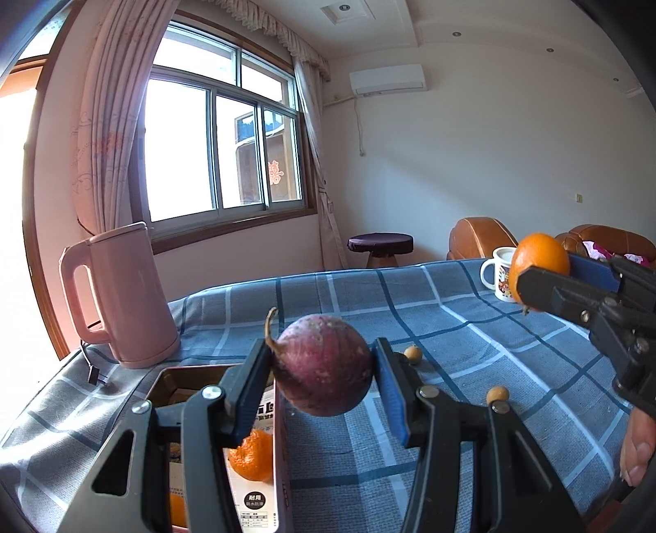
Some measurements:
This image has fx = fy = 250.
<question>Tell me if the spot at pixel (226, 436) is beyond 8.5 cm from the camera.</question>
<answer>no</answer>
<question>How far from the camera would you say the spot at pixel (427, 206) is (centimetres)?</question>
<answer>It's 233.0 cm away.</answer>
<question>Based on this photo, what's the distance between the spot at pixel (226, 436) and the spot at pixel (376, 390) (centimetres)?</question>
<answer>Looks like 24.1 cm.</answer>
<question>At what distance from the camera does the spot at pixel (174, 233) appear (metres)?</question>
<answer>Maybe 1.145 m.</answer>
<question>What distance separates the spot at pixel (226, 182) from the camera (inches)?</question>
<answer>I'd say 60.1 in.</answer>
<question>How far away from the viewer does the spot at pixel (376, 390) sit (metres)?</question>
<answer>Somewhere near 0.269 m.</answer>
